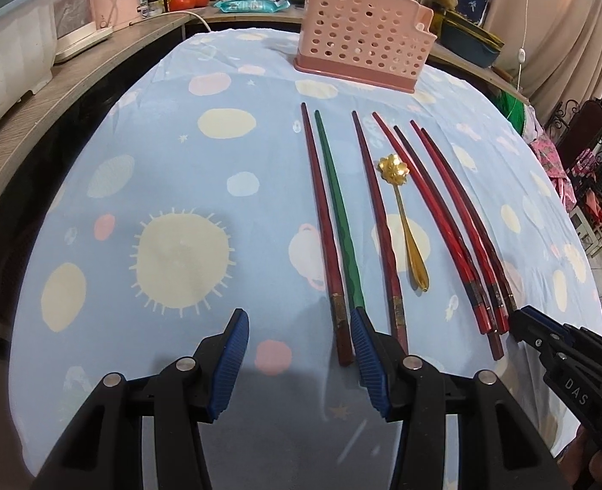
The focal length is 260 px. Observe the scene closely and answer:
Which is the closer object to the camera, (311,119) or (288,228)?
(288,228)

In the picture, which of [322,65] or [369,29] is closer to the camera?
[369,29]

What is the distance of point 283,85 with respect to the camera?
260mm

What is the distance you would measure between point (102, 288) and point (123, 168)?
0.105 meters

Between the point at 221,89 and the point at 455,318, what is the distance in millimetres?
308

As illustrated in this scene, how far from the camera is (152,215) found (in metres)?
0.158

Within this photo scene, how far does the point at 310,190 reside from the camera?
0.187 metres

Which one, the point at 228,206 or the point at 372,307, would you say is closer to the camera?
the point at 372,307

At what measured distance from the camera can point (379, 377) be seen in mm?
76

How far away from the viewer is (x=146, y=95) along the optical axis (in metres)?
0.233

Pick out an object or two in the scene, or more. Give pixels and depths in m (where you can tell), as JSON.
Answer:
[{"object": "blue patterned tablecloth", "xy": [178, 147], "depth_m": 0.193}, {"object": "gold flower-bowl spoon", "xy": [402, 206], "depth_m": 0.194}, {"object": "pink perforated holder", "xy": [362, 36], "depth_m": 0.252}, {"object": "wooden counter", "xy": [42, 108]}]

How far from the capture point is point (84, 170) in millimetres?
171

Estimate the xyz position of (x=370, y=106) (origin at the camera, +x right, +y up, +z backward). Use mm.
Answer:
(80, 160, -265)

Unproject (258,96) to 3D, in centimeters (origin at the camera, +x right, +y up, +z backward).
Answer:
(-4.4, 15.7, -24.4)

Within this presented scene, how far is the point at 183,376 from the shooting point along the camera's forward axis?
6.9cm

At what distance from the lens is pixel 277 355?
128mm

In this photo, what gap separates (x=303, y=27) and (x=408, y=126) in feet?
0.618
